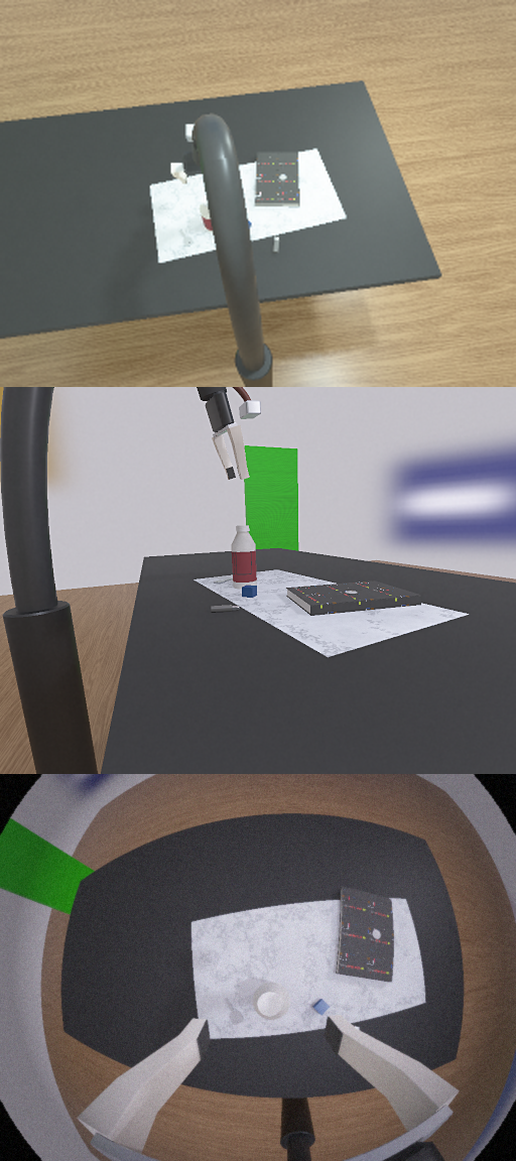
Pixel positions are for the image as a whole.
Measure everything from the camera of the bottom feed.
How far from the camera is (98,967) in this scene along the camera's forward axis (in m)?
0.44

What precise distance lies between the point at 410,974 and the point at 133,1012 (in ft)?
2.35

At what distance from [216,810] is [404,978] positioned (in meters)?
2.03

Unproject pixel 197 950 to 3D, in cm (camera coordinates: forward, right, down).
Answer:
(39.0, -13.5, -3.7)

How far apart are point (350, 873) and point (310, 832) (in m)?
0.17

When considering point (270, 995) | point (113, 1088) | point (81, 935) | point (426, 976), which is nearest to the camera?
point (113, 1088)

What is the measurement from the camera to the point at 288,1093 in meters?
0.33

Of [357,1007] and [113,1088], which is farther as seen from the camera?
[357,1007]

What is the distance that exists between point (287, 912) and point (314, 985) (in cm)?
16.4

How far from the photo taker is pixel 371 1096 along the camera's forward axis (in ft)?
2.94

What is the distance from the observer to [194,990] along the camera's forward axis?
38.2 centimetres

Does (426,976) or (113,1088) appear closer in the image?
(113,1088)

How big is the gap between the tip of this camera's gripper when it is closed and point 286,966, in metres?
0.25

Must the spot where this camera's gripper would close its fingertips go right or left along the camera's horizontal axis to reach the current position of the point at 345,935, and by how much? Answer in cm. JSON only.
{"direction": "right", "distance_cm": 17.1}

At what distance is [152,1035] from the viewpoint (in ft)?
1.27

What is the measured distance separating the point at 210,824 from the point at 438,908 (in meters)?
0.75

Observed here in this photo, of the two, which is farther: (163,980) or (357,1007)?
(163,980)

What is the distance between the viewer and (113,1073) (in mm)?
1181

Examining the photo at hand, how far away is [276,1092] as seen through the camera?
0.34 m

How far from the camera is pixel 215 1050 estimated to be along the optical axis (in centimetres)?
36.3

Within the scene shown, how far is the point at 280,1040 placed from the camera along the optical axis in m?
0.35

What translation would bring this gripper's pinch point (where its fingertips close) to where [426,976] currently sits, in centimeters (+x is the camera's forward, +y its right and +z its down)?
(19.5, 41.3, -2.1)

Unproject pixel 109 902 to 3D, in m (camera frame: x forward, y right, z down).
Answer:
(0.461, -0.533, -0.233)

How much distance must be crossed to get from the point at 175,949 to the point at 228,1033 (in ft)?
0.76

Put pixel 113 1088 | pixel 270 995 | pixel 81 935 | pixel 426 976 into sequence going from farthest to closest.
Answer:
pixel 81 935 → pixel 426 976 → pixel 270 995 → pixel 113 1088

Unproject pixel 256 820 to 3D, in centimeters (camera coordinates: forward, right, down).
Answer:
(41.2, -0.4, -43.7)

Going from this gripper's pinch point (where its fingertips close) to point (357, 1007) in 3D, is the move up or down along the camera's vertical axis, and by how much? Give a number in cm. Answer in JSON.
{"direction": "down", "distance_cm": 4.1}
